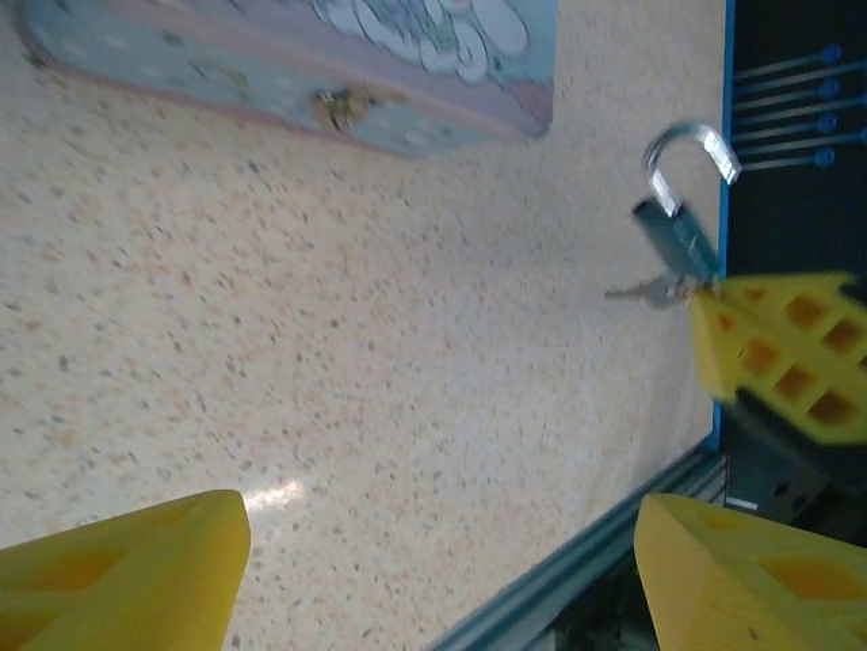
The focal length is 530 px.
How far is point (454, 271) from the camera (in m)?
0.295
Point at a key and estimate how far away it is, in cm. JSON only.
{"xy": [675, 288], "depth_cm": 18.4}
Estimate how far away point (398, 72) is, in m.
0.162
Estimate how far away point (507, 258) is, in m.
0.328
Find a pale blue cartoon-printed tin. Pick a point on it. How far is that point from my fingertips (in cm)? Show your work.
Where the fingertips would meet: at (440, 518), depth ≈ 9.3 cm
Pale blue cartoon-printed tin: at (408, 77), depth ≈ 16.4 cm
Forward = object depth - fingertip depth = 16.4 - 9.3 = 7.1 cm
Right of the fingertips ≈ -0.9 cm
Down from the fingertips ≈ -11.1 cm
Distance = √(forward² + right² + down²) = √(7.1² + (-0.9)² + (-11.1)²) = 13.2 cm
